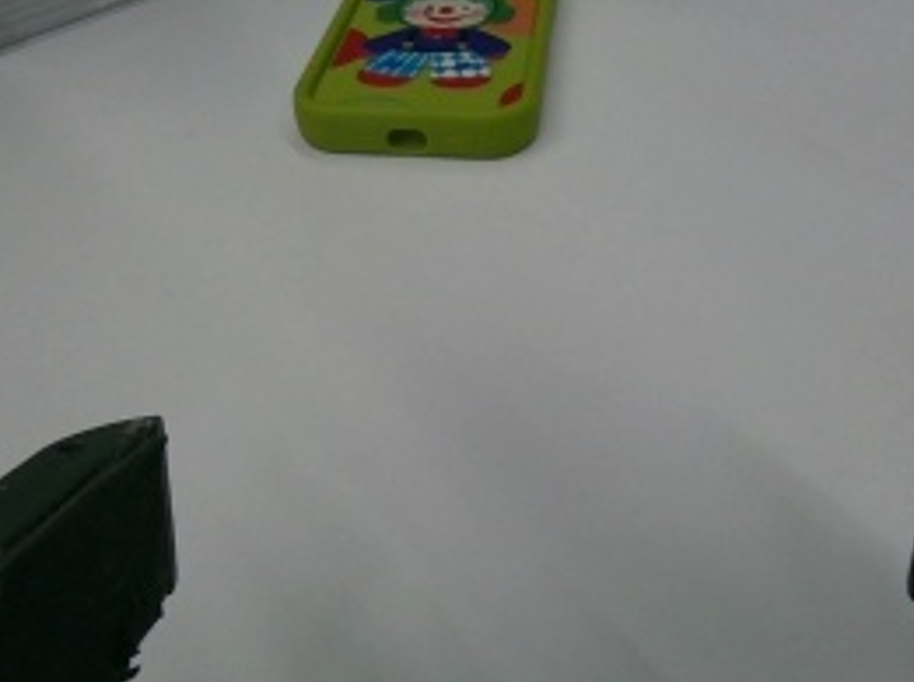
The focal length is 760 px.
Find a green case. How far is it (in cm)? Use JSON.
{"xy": [421, 82], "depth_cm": 23.6}
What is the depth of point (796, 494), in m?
0.150
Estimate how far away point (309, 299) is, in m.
0.194
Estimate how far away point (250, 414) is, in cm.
17.1
